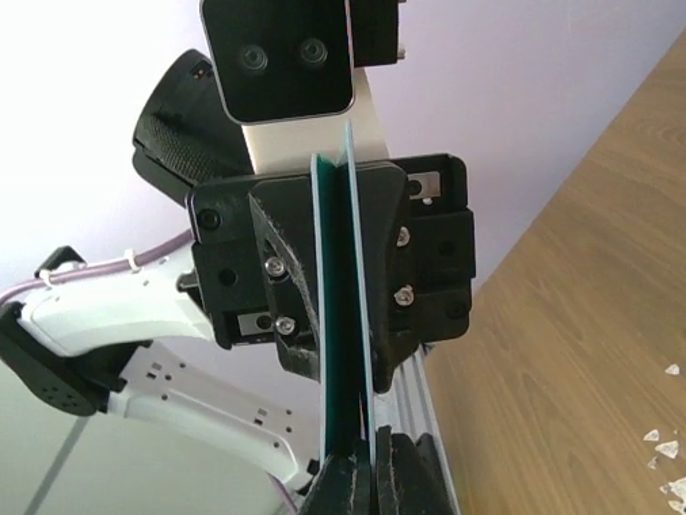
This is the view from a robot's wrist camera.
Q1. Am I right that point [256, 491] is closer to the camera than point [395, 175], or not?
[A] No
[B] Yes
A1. [A]

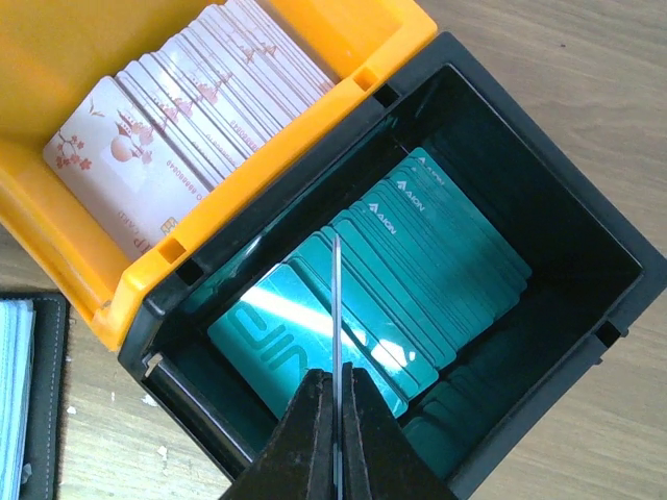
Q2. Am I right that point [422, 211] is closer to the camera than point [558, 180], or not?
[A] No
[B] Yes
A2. [A]

